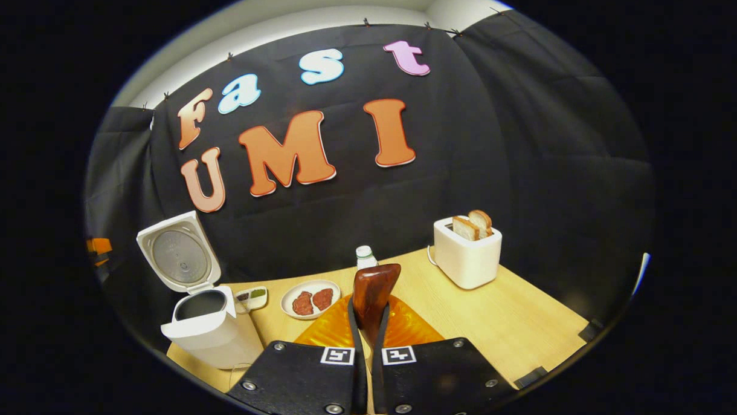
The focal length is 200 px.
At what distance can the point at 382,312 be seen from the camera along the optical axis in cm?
10.6

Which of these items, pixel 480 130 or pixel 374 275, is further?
pixel 480 130

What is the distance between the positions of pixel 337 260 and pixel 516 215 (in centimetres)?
86.7

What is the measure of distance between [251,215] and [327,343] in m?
0.80

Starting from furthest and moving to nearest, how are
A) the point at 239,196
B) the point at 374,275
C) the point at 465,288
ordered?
1. the point at 239,196
2. the point at 465,288
3. the point at 374,275

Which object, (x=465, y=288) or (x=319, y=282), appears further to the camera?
(x=319, y=282)

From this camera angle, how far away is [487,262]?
1.293 feet

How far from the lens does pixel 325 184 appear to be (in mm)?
721

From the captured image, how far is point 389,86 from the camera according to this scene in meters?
0.65

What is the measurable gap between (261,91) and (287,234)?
722 mm

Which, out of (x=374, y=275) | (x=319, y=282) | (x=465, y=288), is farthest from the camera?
(x=319, y=282)

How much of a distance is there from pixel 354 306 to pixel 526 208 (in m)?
0.90

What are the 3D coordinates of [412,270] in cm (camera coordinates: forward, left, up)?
(61.4, -15.1, -24.3)

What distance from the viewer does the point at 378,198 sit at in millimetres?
753

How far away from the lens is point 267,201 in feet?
2.33

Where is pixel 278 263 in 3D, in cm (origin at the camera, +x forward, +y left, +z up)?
(77.4, 40.7, -28.7)

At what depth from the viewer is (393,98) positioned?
66.0cm

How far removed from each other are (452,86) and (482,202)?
0.62m

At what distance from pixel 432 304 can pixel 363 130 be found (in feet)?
2.27

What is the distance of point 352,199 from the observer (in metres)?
0.74

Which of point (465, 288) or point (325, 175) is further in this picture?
point (325, 175)

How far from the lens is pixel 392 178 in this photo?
740 mm

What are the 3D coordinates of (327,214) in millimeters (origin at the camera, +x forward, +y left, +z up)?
(748, 160, -31)
